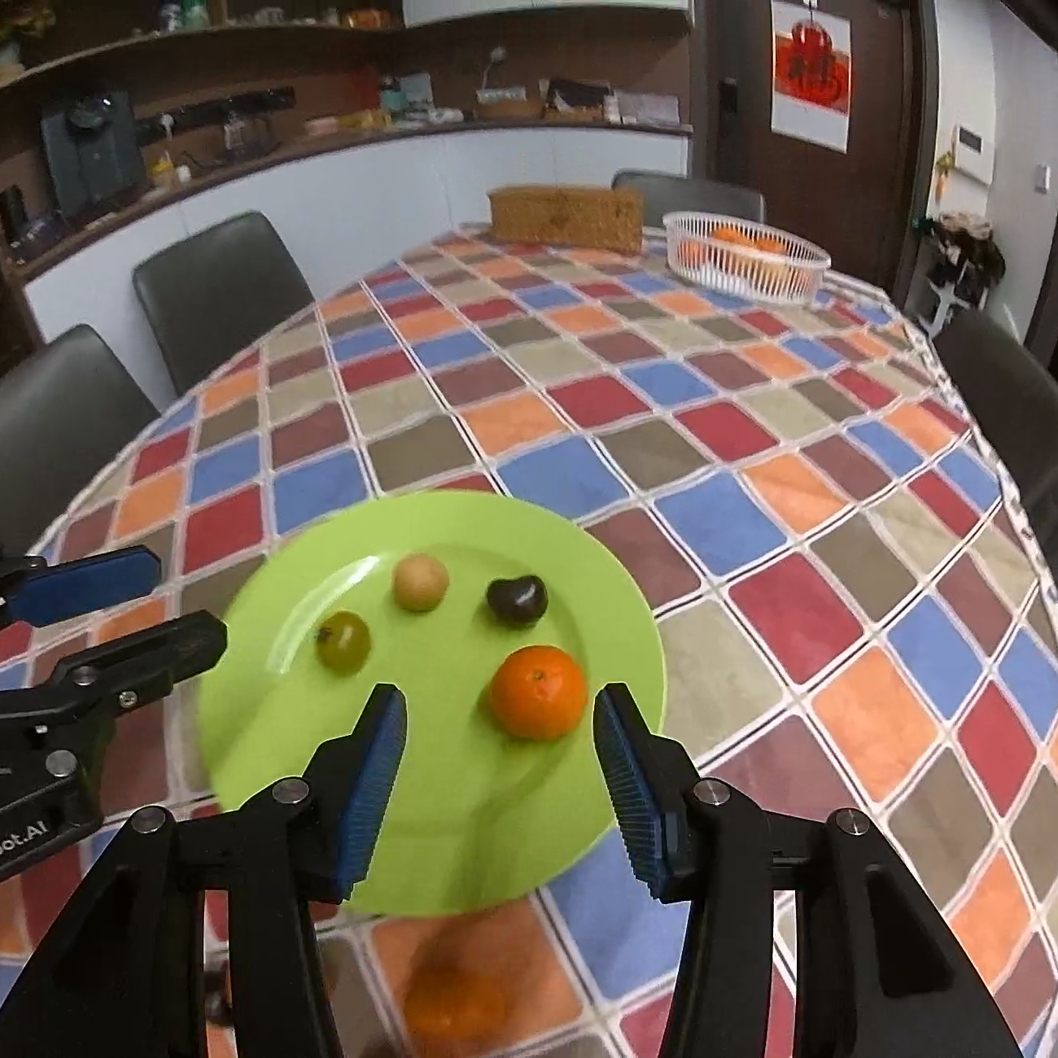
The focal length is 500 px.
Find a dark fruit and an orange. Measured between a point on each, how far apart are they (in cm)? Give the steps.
Dark fruit: at (517, 604), depth ~ 23.3 cm
Orange: at (539, 684), depth ~ 19.1 cm
Offset across the image ~ 2.9 cm
Depth offset = 23.3 - 19.1 = 4.2 cm
Distance = sqrt(offset across the image**2 + depth offset**2) = sqrt(2.9**2 + 4.2**2) = 5.1 cm
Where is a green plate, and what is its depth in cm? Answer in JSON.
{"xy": [490, 813], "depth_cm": 18.3}
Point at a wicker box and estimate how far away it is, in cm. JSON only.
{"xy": [598, 218], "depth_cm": 65.9}
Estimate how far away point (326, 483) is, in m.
0.337
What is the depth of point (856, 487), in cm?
30.6
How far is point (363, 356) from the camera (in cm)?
47.0
